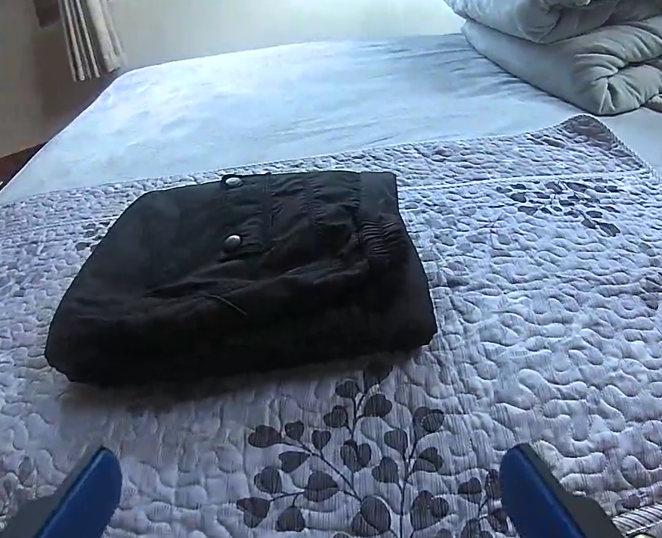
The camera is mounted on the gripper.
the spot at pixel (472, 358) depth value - 382 millimetres.
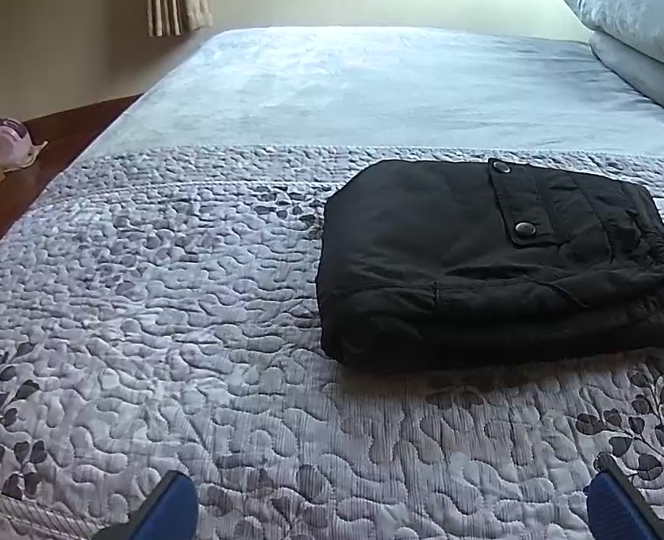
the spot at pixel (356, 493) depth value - 305 millimetres.
